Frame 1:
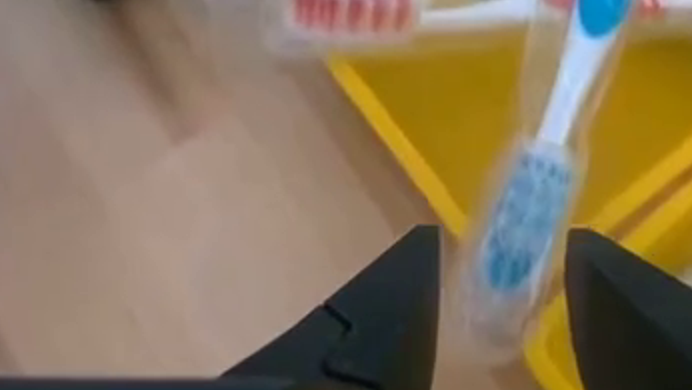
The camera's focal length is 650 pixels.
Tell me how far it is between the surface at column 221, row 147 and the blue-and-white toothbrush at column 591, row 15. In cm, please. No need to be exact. 13 cm
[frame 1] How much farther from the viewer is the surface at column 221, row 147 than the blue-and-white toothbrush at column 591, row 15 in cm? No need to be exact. 7 cm
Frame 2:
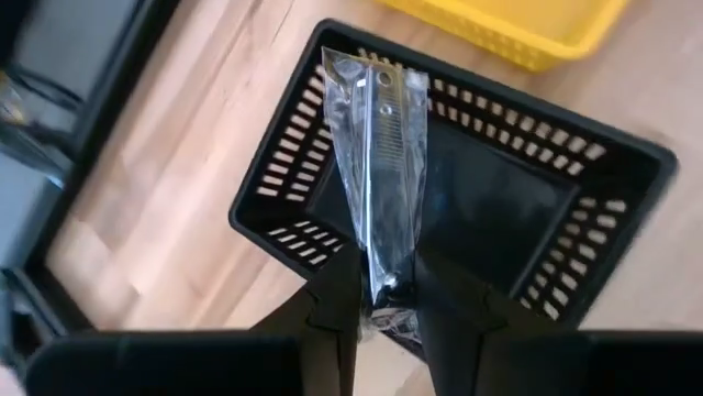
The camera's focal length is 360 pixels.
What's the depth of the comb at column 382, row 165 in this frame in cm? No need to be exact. 10 cm
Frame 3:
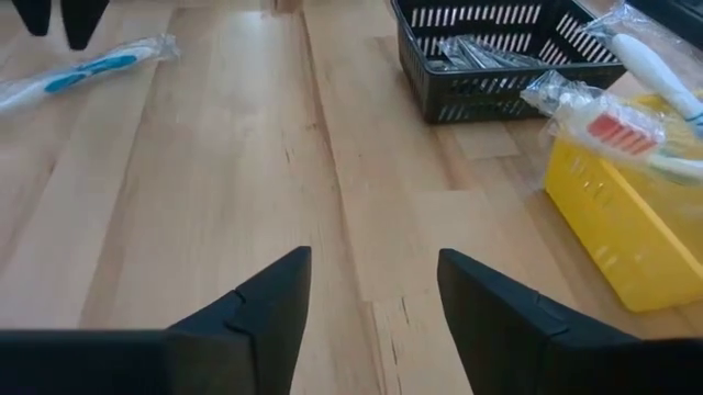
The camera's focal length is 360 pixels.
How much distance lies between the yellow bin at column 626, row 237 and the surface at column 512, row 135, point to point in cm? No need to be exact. 12 cm
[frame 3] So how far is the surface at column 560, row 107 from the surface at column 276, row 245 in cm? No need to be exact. 16 cm
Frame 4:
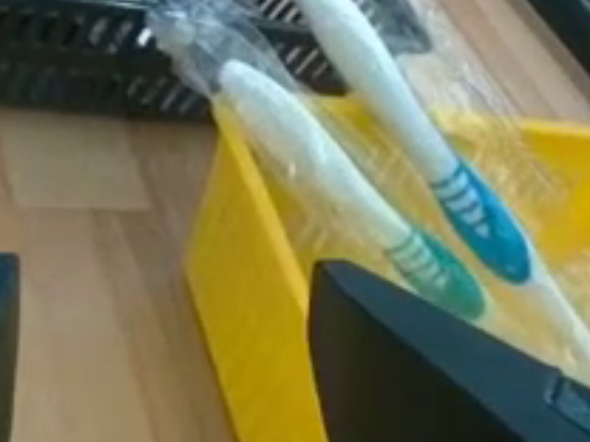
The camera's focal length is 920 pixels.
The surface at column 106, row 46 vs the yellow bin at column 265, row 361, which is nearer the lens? the yellow bin at column 265, row 361
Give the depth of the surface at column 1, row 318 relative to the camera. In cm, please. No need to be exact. 9 cm
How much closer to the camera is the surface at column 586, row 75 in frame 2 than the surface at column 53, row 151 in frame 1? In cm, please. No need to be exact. 5 cm
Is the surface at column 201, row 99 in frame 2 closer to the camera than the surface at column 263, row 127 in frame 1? no
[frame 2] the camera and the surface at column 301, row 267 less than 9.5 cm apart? no
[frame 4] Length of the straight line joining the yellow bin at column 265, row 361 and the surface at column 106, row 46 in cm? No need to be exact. 10 cm
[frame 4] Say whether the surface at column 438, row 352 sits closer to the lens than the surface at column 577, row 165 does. yes
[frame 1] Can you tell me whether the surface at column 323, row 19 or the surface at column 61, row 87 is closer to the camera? the surface at column 323, row 19
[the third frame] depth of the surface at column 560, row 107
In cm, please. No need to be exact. 17 cm
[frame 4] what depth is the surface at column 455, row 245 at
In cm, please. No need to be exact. 24 cm
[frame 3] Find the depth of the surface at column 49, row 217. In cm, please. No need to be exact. 21 cm
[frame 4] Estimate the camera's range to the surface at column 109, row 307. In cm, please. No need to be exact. 23 cm
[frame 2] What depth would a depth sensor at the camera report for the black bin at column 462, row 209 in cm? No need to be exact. 19 cm
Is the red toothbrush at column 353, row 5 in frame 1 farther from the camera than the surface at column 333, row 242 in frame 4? no
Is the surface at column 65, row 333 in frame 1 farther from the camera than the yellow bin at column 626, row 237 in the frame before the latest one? yes
